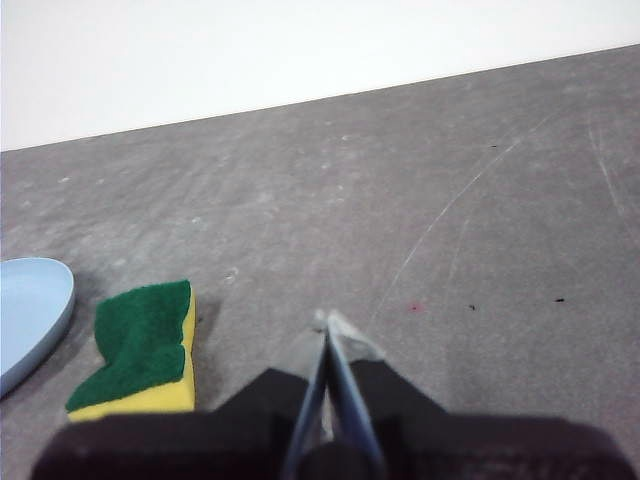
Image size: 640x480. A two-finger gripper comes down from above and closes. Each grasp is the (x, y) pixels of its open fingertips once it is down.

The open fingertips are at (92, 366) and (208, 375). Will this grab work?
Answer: Yes

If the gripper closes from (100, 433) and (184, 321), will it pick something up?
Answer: No

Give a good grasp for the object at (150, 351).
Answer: [[86, 370], [209, 342]]

